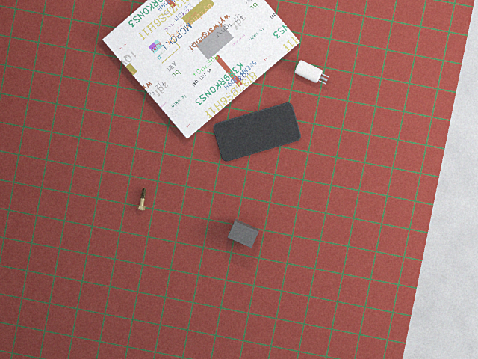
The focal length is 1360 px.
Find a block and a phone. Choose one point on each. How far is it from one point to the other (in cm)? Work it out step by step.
Block: pixel (243, 233), depth: about 237.0 cm
Phone: pixel (257, 132), depth: about 239.0 cm
Gap across the image: about 18.0 cm
Depth gap = 239.0 - 237.0 = 2.0 cm
Straight-line distance = sqrt(gap across the image^2 + depth gap^2) = sqrt(18.0^2 + 2.0^2) = 18.1 cm
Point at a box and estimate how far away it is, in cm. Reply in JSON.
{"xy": [199, 52], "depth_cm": 236.9}
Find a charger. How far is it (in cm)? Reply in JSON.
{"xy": [309, 72], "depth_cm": 235.8}
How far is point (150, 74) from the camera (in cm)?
237.4
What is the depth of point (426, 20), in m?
2.376
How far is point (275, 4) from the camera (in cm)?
238.1
